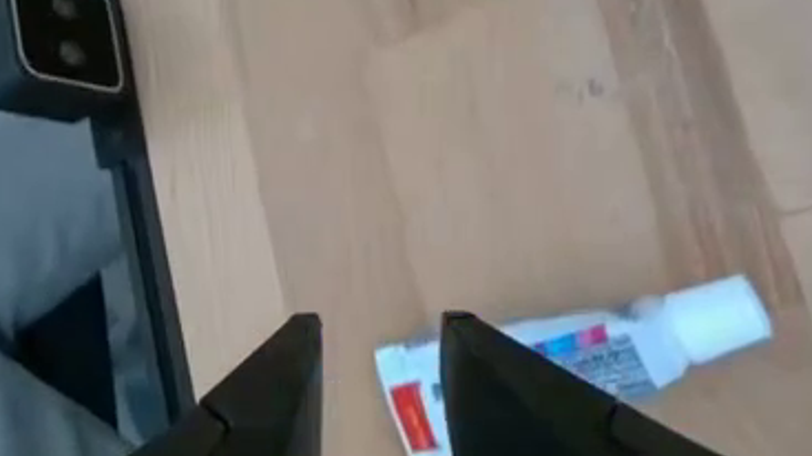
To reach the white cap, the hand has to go right.
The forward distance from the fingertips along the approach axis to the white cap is 4.7 cm.
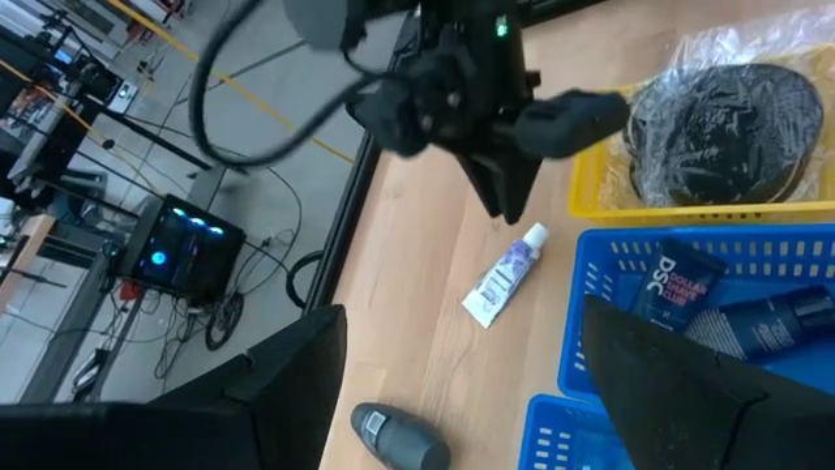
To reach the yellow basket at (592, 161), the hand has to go right.
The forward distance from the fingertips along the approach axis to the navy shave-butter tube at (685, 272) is 14.4 cm.
